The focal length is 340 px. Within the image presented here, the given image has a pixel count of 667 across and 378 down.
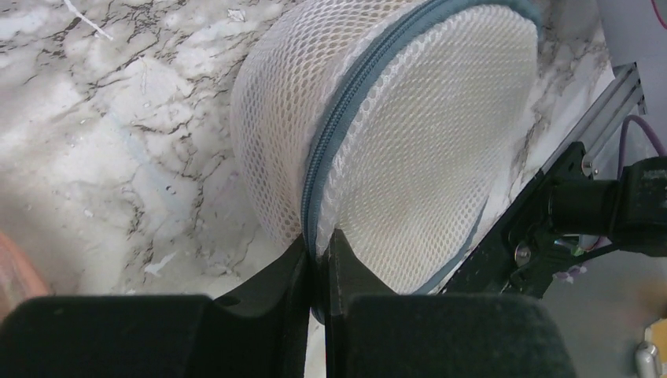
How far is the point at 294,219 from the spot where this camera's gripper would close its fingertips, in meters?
0.03

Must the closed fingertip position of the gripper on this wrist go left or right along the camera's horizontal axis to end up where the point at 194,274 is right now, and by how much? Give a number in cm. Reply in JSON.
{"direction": "left", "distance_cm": 7.8}

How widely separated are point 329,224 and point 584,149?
47.9 cm

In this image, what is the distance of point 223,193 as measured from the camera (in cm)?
21.1

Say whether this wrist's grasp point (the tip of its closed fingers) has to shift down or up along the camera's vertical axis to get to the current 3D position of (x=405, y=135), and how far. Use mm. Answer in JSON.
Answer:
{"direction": "up", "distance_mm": 42}

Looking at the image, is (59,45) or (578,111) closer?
(59,45)

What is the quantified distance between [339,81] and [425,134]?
5.6 centimetres

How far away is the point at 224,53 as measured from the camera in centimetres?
20.8

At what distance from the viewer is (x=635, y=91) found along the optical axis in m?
0.53

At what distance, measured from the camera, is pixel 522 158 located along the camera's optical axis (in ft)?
1.26

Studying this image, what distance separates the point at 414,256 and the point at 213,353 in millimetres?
173

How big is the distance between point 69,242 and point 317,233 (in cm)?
14.3

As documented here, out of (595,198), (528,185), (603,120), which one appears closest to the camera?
(595,198)

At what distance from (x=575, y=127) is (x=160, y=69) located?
0.49m

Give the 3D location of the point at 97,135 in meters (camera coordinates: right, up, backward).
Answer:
(-0.124, 0.030, -0.176)

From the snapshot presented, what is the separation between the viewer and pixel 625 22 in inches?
19.04

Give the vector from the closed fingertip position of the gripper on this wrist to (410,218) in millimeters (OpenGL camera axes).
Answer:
(47, 5, -37)

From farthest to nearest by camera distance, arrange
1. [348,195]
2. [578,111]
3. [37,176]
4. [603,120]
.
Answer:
[603,120], [578,111], [37,176], [348,195]

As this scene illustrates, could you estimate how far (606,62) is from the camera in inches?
19.26

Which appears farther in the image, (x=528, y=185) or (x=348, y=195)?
(x=528, y=185)

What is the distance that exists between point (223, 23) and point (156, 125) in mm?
76

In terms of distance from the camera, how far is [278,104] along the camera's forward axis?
12.3 cm

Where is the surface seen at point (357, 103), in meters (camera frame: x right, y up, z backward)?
(0.006, 0.026, -0.101)

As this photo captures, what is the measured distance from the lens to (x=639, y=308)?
0.58m

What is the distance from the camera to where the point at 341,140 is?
0.333ft

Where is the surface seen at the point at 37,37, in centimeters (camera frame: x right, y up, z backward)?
(-14.3, 7.5, -16.2)

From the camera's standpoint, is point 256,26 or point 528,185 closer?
point 256,26
